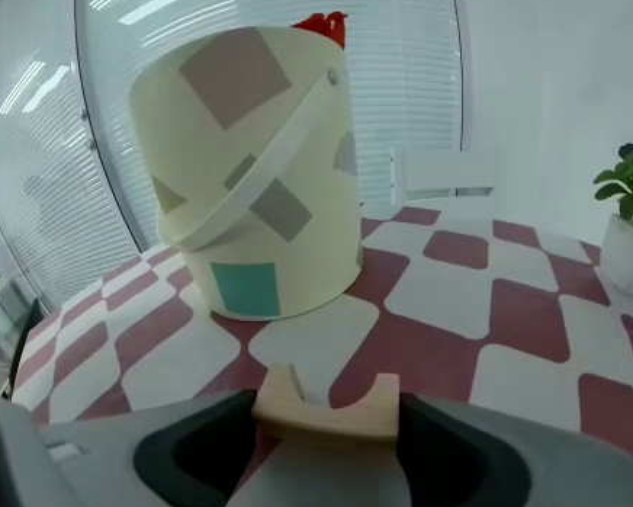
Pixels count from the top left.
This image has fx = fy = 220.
Judging from the image, how far is the bucket seen at (262,183) from the pale wooden arch block seen at (321,413)? [m] Answer in JSON.

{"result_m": 0.116}

Quick one: the bucket seen at (262,183) or the spot at pixel (453,119), which is farther out from the camera? Answer in JSON.

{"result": "spot at pixel (453,119)"}

Depth estimate for the pale wooden arch block seen at (321,413), please. [m] Answer in JSON.

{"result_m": 0.069}

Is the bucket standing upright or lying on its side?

The bucket is standing upright.

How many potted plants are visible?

One potted plant.

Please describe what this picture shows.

A gripper holds a pale wooden arch-shaped block above a red and white checked table, on which stand a cream bucket with coloured square patches and a green plant in a white pot, with window blinds in the background.

